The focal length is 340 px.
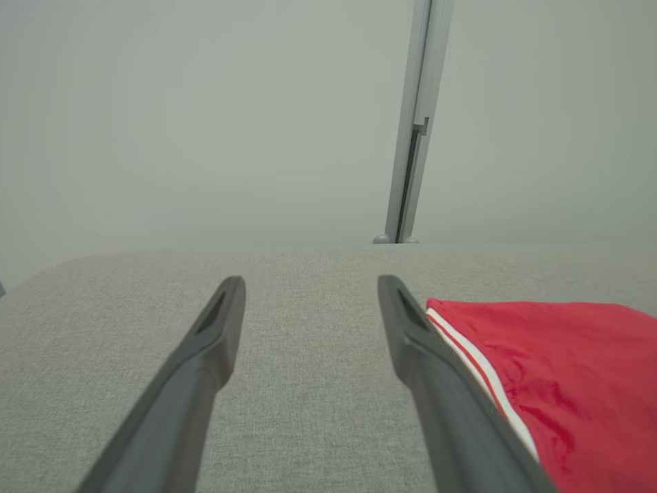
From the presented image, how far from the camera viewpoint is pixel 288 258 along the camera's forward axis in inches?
16.83

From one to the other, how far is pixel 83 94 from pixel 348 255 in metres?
0.616

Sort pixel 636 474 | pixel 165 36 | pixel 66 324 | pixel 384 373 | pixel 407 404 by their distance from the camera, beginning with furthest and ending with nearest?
pixel 165 36 → pixel 66 324 → pixel 384 373 → pixel 407 404 → pixel 636 474

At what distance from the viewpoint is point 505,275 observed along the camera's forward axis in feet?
1.288

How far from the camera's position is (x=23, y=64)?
0.594 meters

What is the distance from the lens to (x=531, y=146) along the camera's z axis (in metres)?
0.725

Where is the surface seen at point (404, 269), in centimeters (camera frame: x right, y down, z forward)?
(9.1, 2.7, 40.1)

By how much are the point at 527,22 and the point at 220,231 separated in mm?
742

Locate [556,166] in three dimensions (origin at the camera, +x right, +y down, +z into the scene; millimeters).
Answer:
(505, -177, 747)

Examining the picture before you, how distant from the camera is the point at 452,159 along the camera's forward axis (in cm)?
72.9

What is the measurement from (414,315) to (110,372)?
0.257m

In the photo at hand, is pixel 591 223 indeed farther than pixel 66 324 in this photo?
Yes

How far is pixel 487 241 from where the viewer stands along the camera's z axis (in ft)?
2.698

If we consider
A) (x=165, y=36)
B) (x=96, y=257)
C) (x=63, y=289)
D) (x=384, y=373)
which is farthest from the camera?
(x=165, y=36)

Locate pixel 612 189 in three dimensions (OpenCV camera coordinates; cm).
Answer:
(66.4, -13.4, 77.8)

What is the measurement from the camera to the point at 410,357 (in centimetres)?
7.9

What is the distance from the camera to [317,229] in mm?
795

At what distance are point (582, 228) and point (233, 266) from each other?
2.794ft

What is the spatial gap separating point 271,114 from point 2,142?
0.558 meters

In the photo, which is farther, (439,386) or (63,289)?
(63,289)

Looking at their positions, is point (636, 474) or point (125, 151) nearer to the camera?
point (636, 474)

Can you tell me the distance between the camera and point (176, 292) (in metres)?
0.345

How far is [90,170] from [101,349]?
584mm
